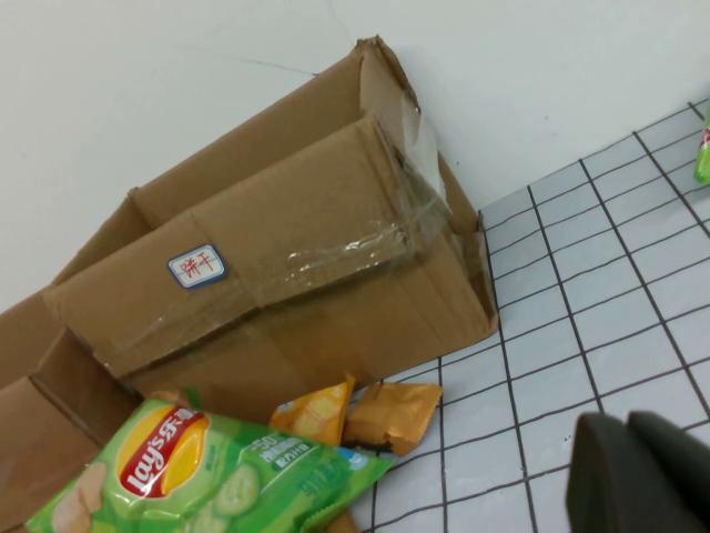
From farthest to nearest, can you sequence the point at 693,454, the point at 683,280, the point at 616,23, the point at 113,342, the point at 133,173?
1. the point at 133,173
2. the point at 616,23
3. the point at 113,342
4. the point at 683,280
5. the point at 693,454

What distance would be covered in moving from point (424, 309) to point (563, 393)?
0.107m

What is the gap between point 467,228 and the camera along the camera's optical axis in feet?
1.866

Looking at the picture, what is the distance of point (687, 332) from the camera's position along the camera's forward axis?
1.287ft

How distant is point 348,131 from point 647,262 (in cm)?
22.3

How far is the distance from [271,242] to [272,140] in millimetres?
172

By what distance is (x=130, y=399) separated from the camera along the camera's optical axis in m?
0.530

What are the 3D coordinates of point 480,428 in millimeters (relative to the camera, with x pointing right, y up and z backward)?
(80, -91, -419)

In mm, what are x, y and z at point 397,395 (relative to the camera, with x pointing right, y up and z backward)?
(31, -76, -445)

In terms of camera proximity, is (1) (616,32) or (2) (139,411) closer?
(2) (139,411)

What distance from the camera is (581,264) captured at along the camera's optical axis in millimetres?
487

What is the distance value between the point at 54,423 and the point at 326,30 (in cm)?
36.3

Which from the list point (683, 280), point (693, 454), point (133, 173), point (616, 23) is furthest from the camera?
point (133, 173)

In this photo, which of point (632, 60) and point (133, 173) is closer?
point (632, 60)

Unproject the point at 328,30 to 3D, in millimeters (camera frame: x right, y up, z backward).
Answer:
(-18, 202, -545)

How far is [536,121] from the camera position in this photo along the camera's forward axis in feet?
1.899

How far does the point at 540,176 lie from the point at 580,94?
76 mm

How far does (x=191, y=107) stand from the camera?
0.581 meters

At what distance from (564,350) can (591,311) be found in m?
0.036

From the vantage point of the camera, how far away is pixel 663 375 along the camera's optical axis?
1.240 feet

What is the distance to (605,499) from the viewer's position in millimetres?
98

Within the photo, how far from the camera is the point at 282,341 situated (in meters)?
0.483

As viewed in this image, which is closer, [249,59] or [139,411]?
[139,411]
